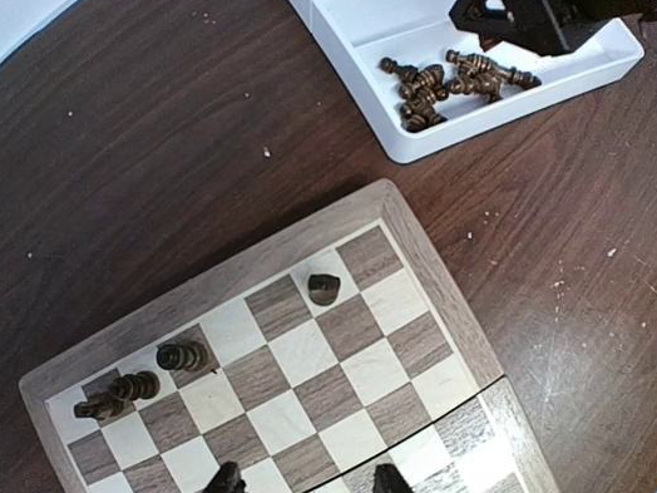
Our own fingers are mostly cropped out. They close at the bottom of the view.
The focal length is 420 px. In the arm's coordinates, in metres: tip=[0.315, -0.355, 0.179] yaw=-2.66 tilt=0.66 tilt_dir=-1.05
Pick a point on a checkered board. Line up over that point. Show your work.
Checkered board: pixel (309, 389)
Where the gripper would land: (317, 416)
Error right in the image: about -0.005 m
Error up in the image: about 0.015 m
Image right, in the arm's axes = (cos(yaw), sin(yaw)) = (cos(-2.66), sin(-2.66)) = (-0.886, -0.463)
Image up, in the arm's axes = (-sin(yaw), cos(yaw)) = (0.463, -0.886)
Move = error right * image right + error up * image up = -0.005 * (-0.886, -0.463) + 0.015 * (0.463, -0.886) = (0.011, -0.011) m
Goal = tip + move = (0.315, -0.355) + (0.011, -0.011) = (0.326, -0.366) m
Distance to move = sqrt(0.011^2 + (-0.011)^2) = 0.016 m
Already lined up (within 0.02 m)? 0.016 < 0.02, so yes
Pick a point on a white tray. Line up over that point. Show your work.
White tray: pixel (386, 8)
Where the gripper would land: (317, 416)
Error right in the image: about 0.059 m
Error up in the image: about 0.313 m
Image right, in the arm's axes = (cos(yaw), sin(yaw)) = (cos(-2.66), sin(-2.66)) = (-0.886, -0.463)
Image up, in the arm's axes = (-sin(yaw), cos(yaw)) = (0.463, -0.886)
Move = error right * image right + error up * image up = 0.059 * (-0.886, -0.463) + 0.313 * (0.463, -0.886) = (0.093, -0.305) m
Goal = tip + move = (0.315, -0.355) + (0.093, -0.305) = (0.408, -0.660) m
Distance to move = sqrt(0.093^2 + (-0.305)^2) = 0.319 m
Already lined up (within 0.02 m)? 0.319 >= 0.02, so no
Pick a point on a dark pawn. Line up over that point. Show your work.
Dark pawn: pixel (322, 286)
Where the gripper would land: (317, 416)
Error right in the image: about 0.003 m
Error up in the image: about 0.067 m
Image right, in the arm's axes = (cos(yaw), sin(yaw)) = (cos(-2.66), sin(-2.66)) = (-0.886, -0.463)
Image up, in the arm's axes = (-sin(yaw), cos(yaw)) = (0.463, -0.886)
Move = error right * image right + error up * image up = 0.003 * (-0.886, -0.463) + 0.067 * (0.463, -0.886) = (0.028, -0.061) m
Goal = tip + move = (0.315, -0.355) + (0.028, -0.061) = (0.343, -0.416) m
Distance to move = sqrt(0.028^2 + (-0.061)^2) = 0.067 m
Already lined up (within 0.02 m)? 0.067 >= 0.02, so no
